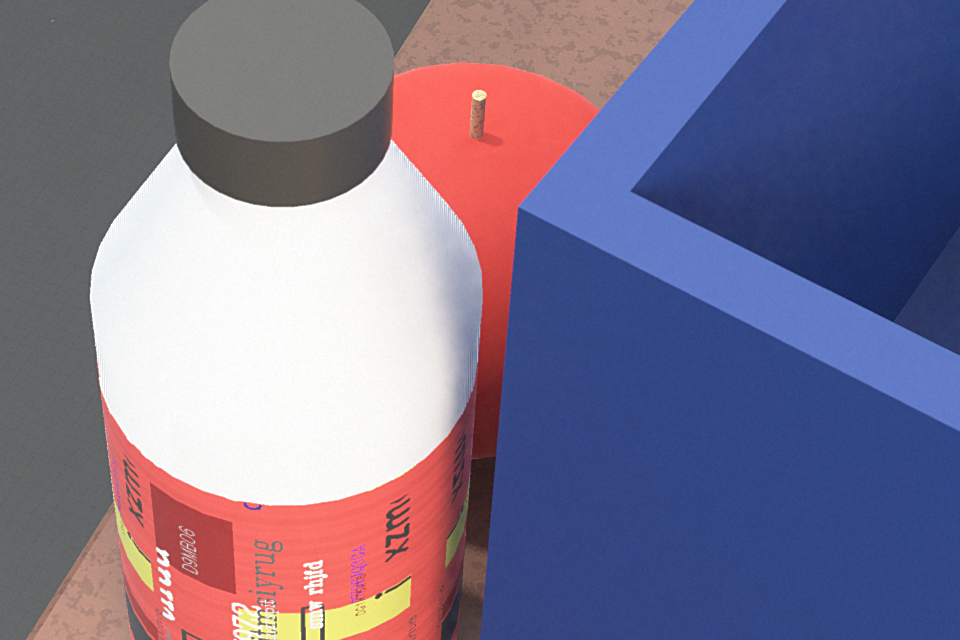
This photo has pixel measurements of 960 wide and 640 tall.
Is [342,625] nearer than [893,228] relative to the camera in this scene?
Yes

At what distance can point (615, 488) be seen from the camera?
32.9cm

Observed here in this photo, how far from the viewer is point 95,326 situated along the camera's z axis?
36.4 cm

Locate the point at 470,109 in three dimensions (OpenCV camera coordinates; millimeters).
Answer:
(-2, -38, 448)

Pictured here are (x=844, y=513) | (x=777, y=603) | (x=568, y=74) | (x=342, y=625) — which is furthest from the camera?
(x=568, y=74)

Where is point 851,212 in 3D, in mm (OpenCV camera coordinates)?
(63, -18, 422)

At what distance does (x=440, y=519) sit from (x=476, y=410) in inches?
2.29

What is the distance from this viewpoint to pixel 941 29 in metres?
0.417

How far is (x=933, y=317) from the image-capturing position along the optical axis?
50.9cm

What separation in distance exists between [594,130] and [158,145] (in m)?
1.338

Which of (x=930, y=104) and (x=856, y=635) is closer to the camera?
(x=856, y=635)

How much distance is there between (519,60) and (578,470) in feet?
0.771

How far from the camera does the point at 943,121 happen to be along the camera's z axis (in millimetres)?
456

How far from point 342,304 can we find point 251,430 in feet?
0.075

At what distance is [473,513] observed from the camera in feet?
1.565

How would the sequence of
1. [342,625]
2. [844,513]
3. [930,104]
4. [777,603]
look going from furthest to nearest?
[930,104] > [342,625] > [777,603] > [844,513]

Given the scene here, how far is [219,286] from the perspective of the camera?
344 mm

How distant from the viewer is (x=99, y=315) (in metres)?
0.363

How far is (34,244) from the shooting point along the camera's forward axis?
1567mm

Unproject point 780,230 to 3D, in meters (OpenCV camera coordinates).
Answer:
(0.046, -0.014, 0.382)

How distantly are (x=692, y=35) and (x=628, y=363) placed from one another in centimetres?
4.4

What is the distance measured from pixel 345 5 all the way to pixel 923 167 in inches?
6.15
